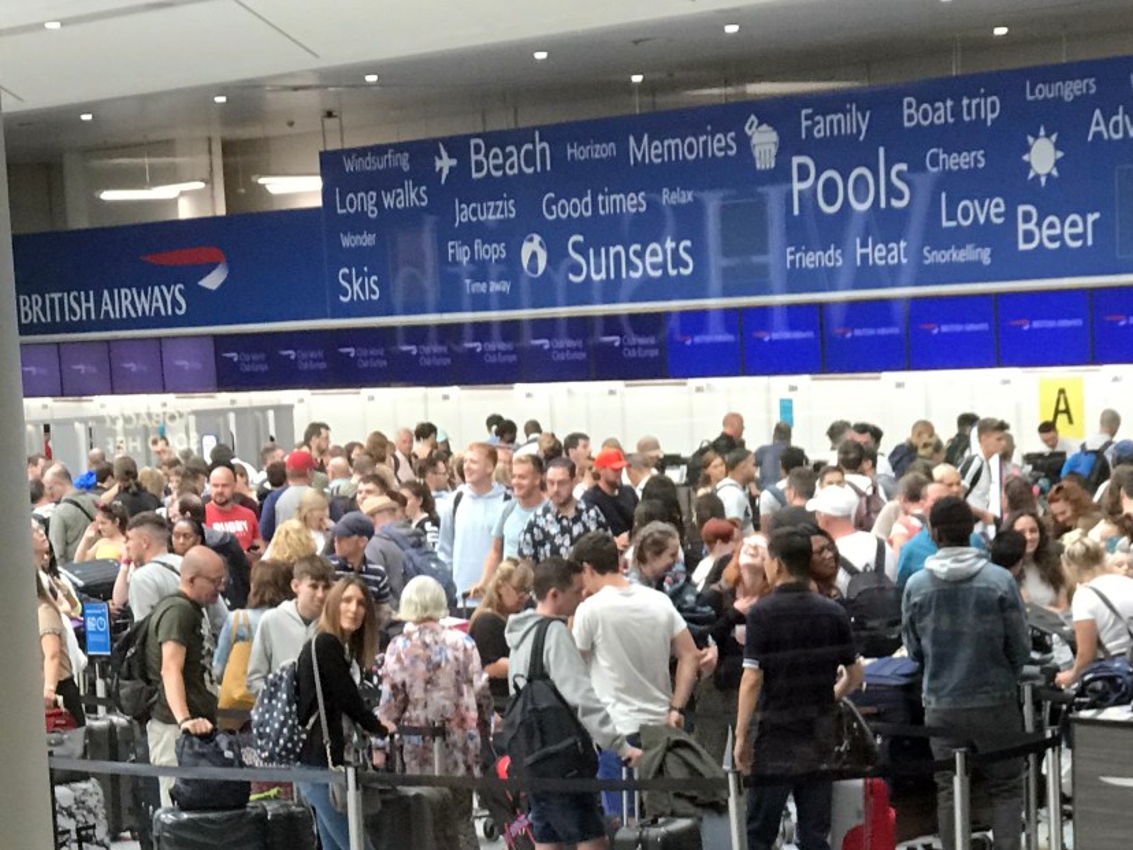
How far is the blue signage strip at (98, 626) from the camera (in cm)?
1118.0
